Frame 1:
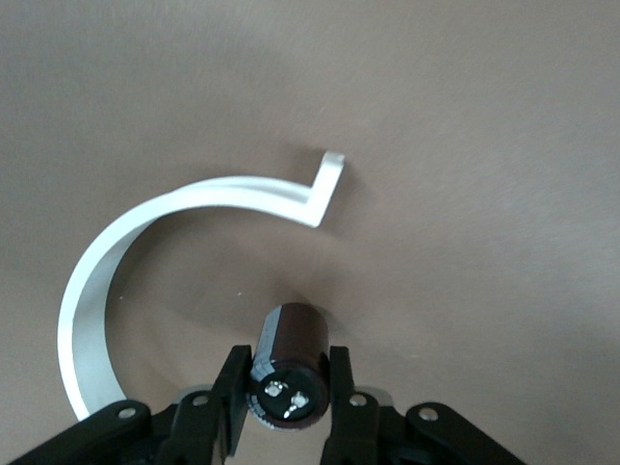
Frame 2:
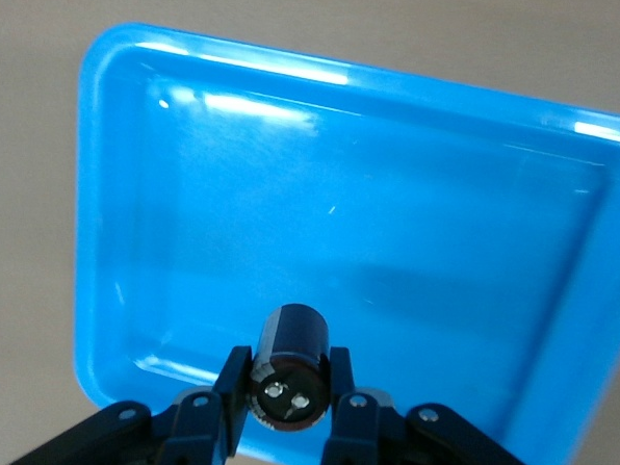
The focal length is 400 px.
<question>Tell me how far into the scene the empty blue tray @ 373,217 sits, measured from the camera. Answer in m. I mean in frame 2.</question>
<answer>0.251</answer>
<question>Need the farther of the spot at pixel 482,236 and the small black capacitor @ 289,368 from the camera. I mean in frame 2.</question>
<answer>spot at pixel 482,236</answer>
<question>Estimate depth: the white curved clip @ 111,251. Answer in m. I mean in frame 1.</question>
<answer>0.163</answer>
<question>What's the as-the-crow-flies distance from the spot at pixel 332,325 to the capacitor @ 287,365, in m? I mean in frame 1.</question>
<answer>0.056</answer>
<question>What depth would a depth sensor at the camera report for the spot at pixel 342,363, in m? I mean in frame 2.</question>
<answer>0.146</answer>
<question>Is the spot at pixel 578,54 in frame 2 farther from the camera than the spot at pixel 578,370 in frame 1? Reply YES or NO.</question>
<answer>YES.</answer>
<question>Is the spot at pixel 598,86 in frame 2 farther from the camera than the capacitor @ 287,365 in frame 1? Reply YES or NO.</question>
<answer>YES.</answer>
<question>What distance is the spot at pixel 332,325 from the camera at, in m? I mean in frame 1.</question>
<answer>0.184</answer>
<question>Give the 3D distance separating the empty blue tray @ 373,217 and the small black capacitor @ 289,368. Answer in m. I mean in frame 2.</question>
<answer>0.139</answer>
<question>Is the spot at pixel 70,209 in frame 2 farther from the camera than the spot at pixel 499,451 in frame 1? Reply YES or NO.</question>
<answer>YES.</answer>
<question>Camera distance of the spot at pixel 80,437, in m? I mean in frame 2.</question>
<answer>0.100</answer>
